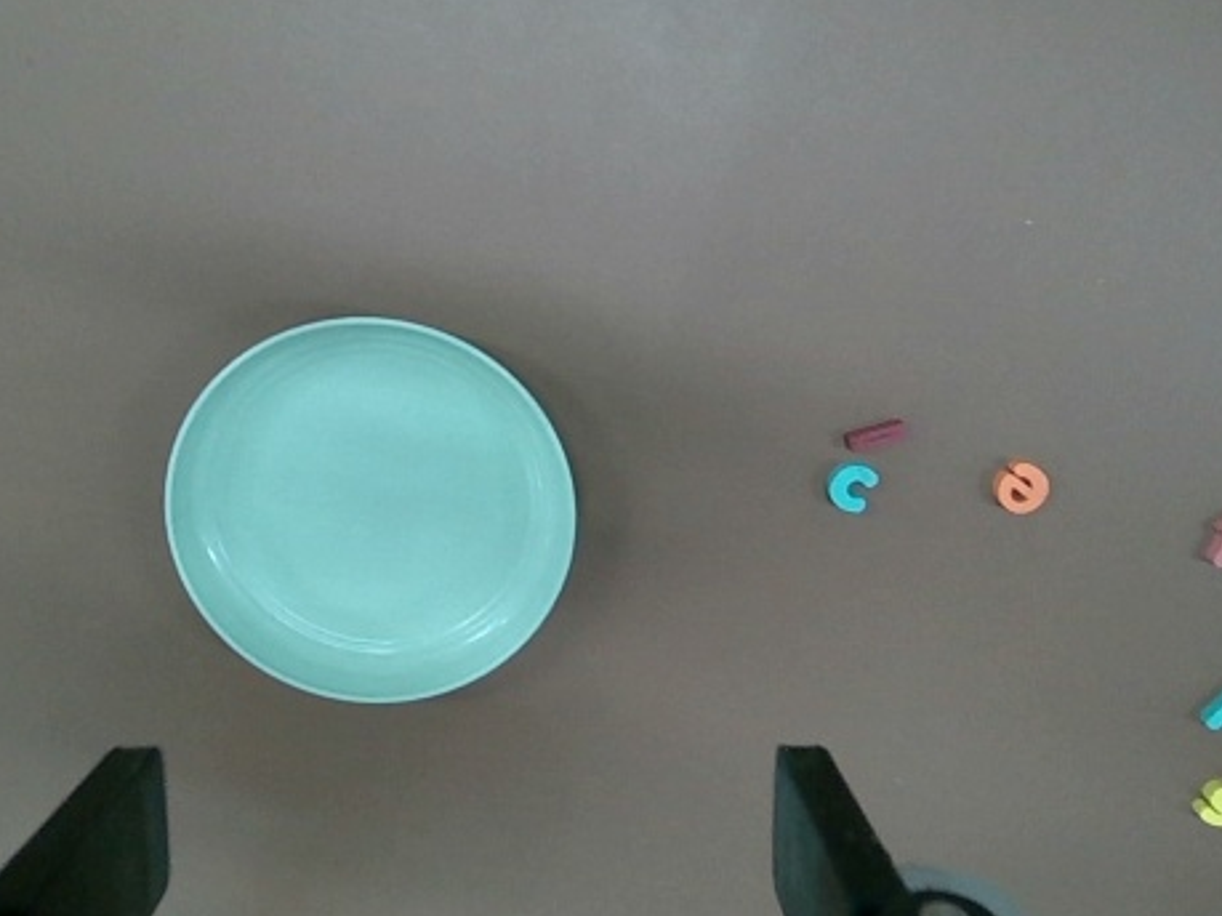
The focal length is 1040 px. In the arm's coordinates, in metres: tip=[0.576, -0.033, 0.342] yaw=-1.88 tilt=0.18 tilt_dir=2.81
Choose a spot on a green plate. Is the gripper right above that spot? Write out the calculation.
Green plate: pixel (374, 501)
Going straight down, the gripper lands at: (518, 318)
Error right in the image ≈ -0.074 m
Error up in the image ≈ -0.090 m
Image right, in the arm's axes = (cos(yaw), sin(yaw)) = (cos(-1.88), sin(-1.88)) = (-0.304, -0.953)
Image up, in the arm's axes = (-sin(yaw), cos(yaw)) = (0.953, -0.304)
Move = error right × image right + error up × image up = -0.074 × (-0.304, -0.953) + (-0.090) × (0.953, -0.304) = (-0.063, 0.098) m
Target = tip + move = (0.576, -0.033) + (-0.063, 0.098) = (0.513, 0.065) m
Length of the move = √((-0.063)² + 0.098²) = 0.117 m
Lined up (within 0.02 m)? 0.117 ≥ 0.02, so no
